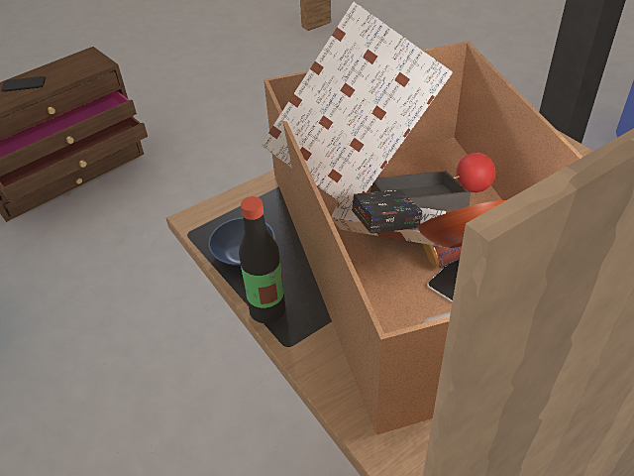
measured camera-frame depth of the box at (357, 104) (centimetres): 101.0
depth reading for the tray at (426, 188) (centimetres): 116.3
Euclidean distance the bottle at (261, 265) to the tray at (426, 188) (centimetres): 39.2
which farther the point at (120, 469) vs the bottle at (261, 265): point at (120, 469)
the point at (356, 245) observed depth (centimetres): 113.3
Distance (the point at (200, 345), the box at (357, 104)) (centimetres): 128.1
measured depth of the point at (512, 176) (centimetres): 114.4
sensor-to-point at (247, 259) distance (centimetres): 92.3
